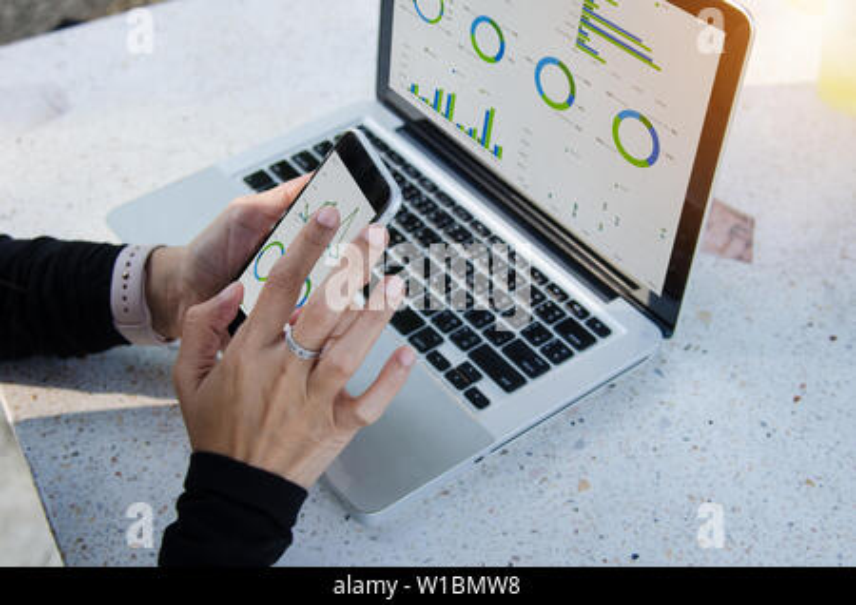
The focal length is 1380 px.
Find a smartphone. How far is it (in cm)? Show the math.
Pixel: (333, 189)
Edges: (231, 331), (379, 158)
Span in the image = √((379 - 231)² + (331 - 158)²) = 228 px
Actual span ≈ 13.2 cm
Depth = focal length · actual span / span in the image = 1380 · 13.2 / 228 = 79.9 cm
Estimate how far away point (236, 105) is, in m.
1.10
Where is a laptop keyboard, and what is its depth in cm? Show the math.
Pixel: (465, 286)
Edges: (309, 149), (556, 366)
Span in the image = √((556 - 309)² + (366 - 149)²) = 329 px
Actual span ≈ 21.3 cm
Depth = focal length · actual span / span in the image = 1380 · 21.3 / 329 = 89.3 cm
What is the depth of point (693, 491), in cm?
83.4
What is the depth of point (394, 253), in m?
0.93
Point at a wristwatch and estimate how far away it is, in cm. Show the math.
Pixel: (134, 297)
Edges: (128, 246), (139, 345)
Span in the image = √((139 - 128)² + (345 - 246)²) = 100 px
Actual span ≈ 6.4 cm
Depth = focal length · actual span / span in the image = 1380 · 6.4 / 100 = 88.3 cm
